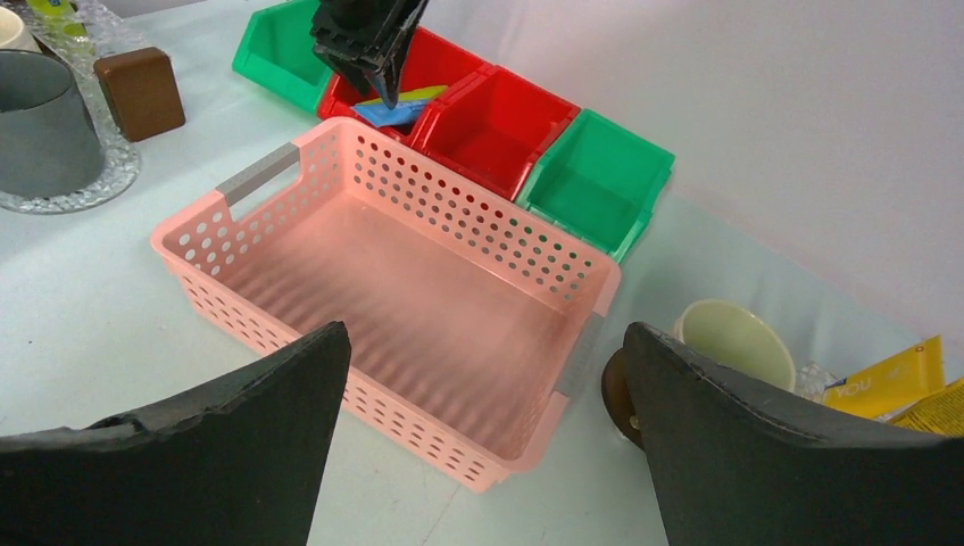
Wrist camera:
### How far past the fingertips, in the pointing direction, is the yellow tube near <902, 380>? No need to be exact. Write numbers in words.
five centimetres

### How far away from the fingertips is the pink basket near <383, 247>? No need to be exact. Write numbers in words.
thirty-three centimetres

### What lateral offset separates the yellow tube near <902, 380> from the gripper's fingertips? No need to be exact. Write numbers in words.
right by twenty-five centimetres

